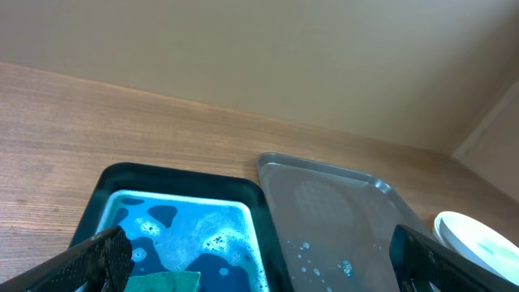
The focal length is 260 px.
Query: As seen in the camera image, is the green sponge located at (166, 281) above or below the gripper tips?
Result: In the camera image, the green sponge located at (166, 281) is below the gripper tips.
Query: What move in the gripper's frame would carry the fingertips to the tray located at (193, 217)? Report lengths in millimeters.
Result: It's 79mm left, 142mm down and 173mm forward.
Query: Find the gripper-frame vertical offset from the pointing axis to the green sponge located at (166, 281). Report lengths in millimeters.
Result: You'd move 119mm down.
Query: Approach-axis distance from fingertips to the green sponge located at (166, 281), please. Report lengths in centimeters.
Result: 7.2cm ahead.
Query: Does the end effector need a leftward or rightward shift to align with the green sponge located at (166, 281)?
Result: Left, I think.
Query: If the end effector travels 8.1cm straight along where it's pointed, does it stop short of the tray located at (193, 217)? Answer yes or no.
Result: Yes.
